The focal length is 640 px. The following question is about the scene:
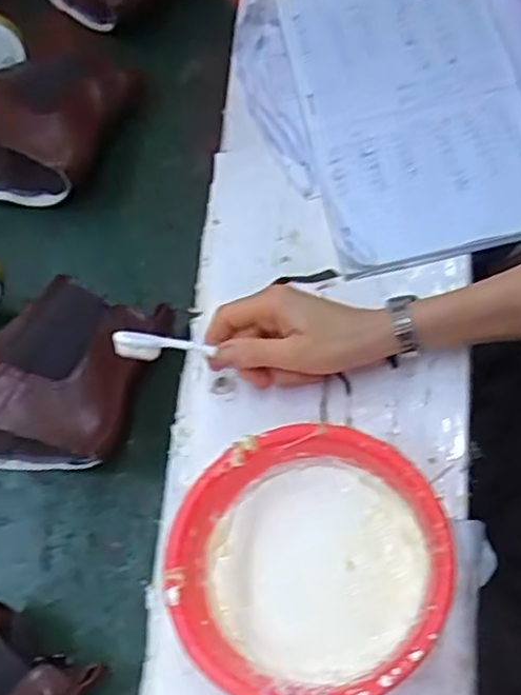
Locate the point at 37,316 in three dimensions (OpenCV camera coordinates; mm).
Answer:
(-176, -17, 577)

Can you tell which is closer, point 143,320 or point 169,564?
point 169,564

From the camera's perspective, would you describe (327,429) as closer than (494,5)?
Yes

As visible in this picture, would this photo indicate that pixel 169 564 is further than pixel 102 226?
No

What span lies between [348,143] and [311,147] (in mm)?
36

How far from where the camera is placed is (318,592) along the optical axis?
0.444 m

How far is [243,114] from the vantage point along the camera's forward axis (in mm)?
678

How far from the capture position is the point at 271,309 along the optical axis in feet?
1.677

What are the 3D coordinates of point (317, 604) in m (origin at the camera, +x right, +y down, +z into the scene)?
(0.040, 0.188, 0.439)

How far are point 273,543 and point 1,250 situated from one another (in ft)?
1.388

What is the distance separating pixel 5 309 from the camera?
0.690m

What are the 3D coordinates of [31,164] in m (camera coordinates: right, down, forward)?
(-0.203, -0.156, 0.686)

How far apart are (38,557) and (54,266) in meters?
0.280

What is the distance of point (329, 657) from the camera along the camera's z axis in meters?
0.415

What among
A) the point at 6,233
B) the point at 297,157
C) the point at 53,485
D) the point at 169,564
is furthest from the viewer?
the point at 6,233

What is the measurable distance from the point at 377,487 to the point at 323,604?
0.096 m

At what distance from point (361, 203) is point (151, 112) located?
0.861ft

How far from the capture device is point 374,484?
1.515ft

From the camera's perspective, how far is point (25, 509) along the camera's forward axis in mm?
584

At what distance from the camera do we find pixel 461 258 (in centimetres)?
57.3

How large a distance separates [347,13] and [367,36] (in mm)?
34

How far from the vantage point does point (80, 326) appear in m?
0.572

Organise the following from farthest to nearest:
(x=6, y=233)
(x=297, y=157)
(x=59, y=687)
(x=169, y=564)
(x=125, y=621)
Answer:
(x=6, y=233) > (x=297, y=157) > (x=125, y=621) > (x=59, y=687) > (x=169, y=564)
